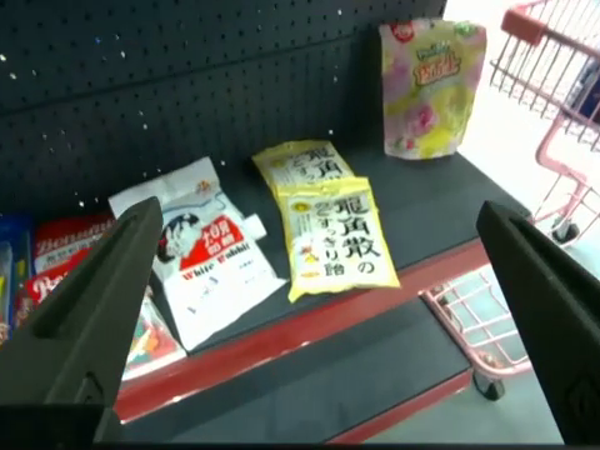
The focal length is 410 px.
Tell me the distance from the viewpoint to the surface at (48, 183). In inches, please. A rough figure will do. 21
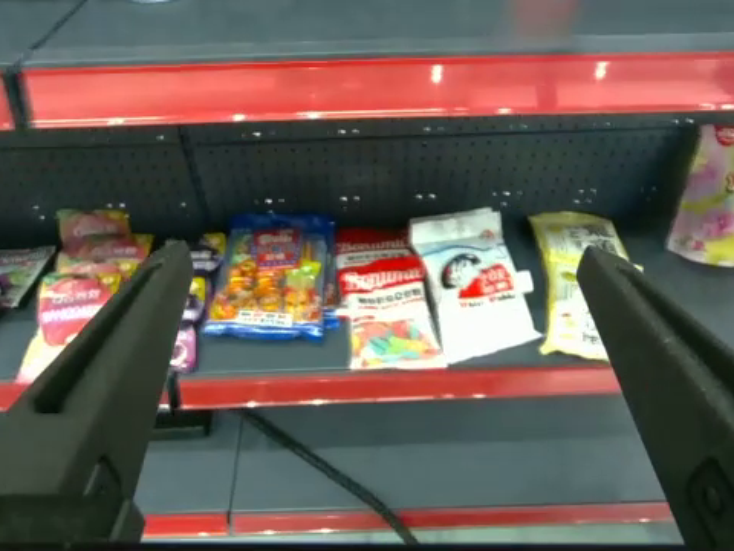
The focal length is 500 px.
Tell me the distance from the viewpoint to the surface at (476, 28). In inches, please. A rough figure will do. 15
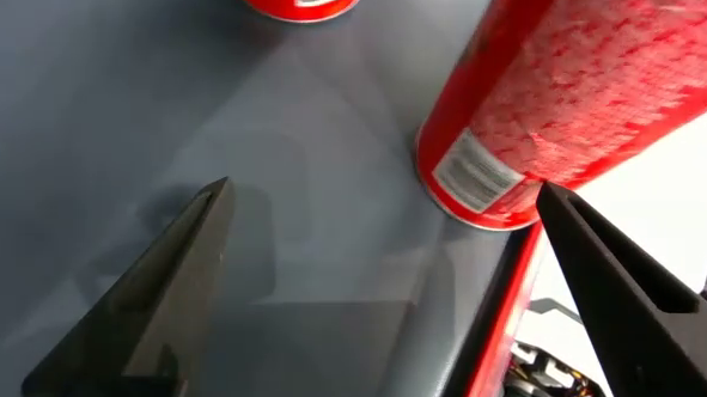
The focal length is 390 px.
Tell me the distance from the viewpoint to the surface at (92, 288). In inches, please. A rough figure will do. 5
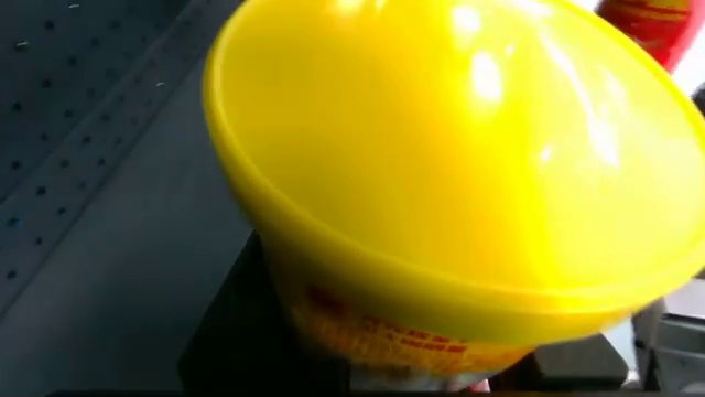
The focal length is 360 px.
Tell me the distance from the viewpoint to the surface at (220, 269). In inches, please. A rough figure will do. 10
